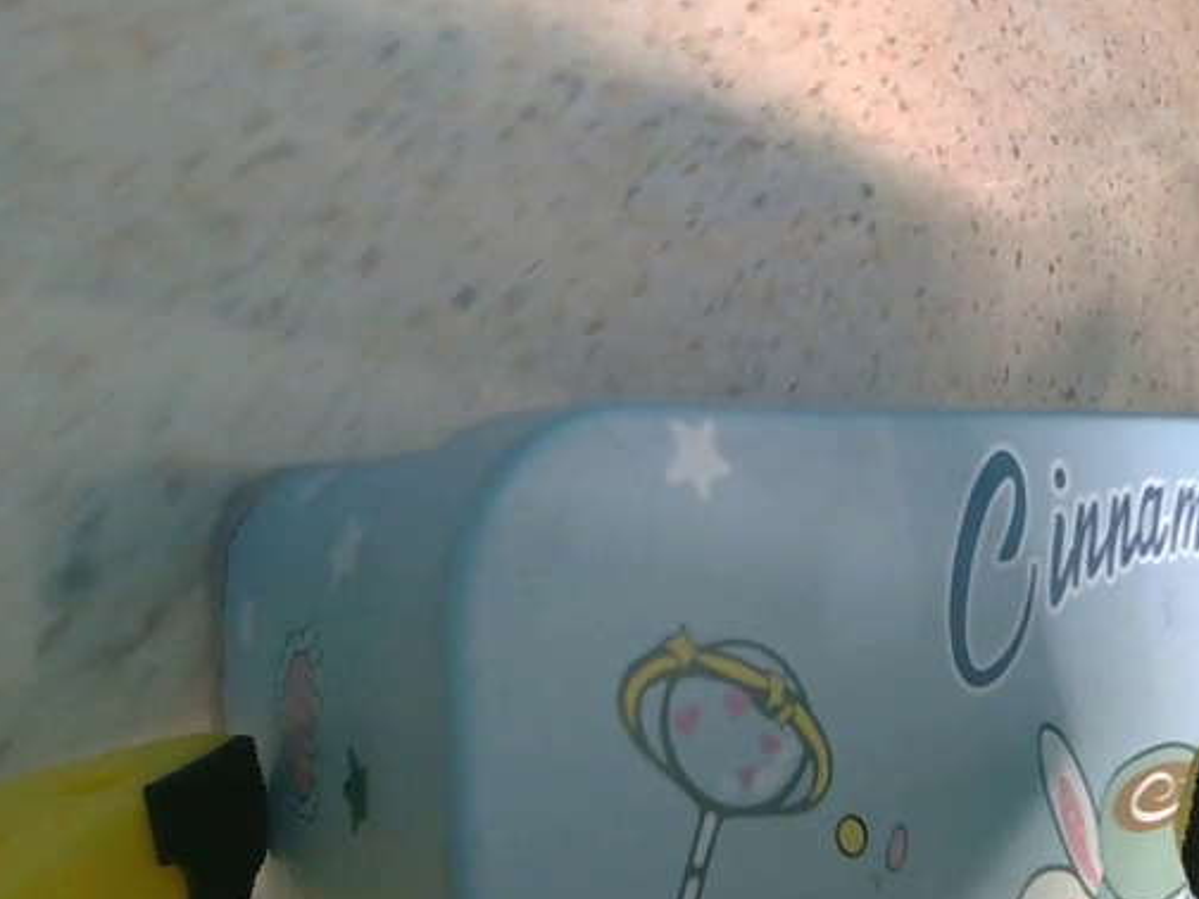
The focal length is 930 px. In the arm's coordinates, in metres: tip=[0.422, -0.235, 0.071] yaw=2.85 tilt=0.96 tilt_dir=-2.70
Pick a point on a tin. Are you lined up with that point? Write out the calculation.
Tin: at (895, 688)
Where the gripper would land if it went straight down: (716, 788)
Error right in the picture ~ 0.007 m
Error up in the picture ~ 0.011 m
Picture right, in the arm's axes = (cos(yaw), sin(yaw)) = (cos(2.85), sin(2.85)) = (-0.958, 0.287)
Picture up, in the arm's axes = (-sin(yaw), cos(yaw)) = (-0.287, -0.958)
Move = error right * picture right + error up * picture up = 0.007 * (-0.958, 0.287) + 0.011 * (-0.287, -0.958) = (-0.010, -0.009) m
New position = tip + move = (0.422, -0.235) + (-0.010, -0.009) = (0.412, -0.244) m
Length of the move = sqrt((-0.010)**2 + (-0.009)**2) = 0.013 m
Lined up (within 0.02 m)? 0.013 < 0.02, so yes
